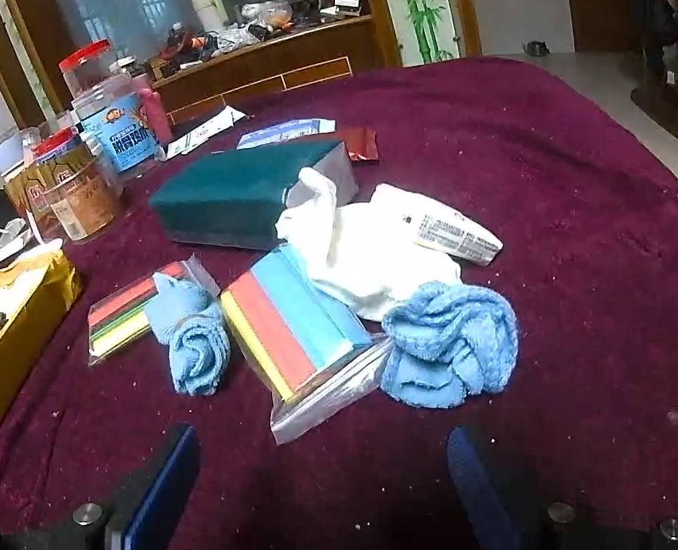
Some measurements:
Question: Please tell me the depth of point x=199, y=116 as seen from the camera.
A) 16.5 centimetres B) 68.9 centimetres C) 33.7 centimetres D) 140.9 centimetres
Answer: B

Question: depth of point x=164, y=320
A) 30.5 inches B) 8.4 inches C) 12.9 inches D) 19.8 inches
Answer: B

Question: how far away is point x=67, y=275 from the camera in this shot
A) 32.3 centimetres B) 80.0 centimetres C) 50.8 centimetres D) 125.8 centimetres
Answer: A

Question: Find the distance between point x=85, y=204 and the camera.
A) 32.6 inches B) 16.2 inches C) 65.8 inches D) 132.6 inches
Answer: B

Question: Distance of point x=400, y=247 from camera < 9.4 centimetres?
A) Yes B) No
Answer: B

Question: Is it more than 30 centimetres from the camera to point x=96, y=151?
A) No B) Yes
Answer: B

